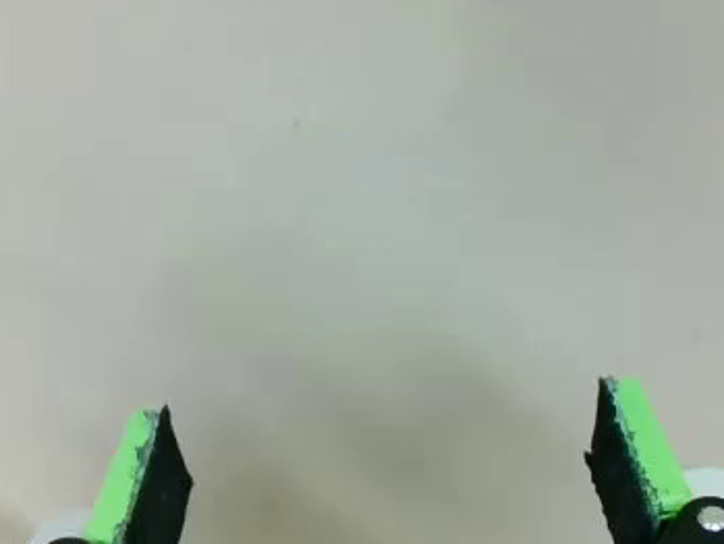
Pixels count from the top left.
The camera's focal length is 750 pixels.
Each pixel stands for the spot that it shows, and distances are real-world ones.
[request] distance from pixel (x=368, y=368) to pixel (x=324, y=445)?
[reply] 2.9 centimetres.
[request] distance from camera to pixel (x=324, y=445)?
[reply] 23.9 centimetres.
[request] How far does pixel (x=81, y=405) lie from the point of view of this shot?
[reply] 23.0 centimetres.
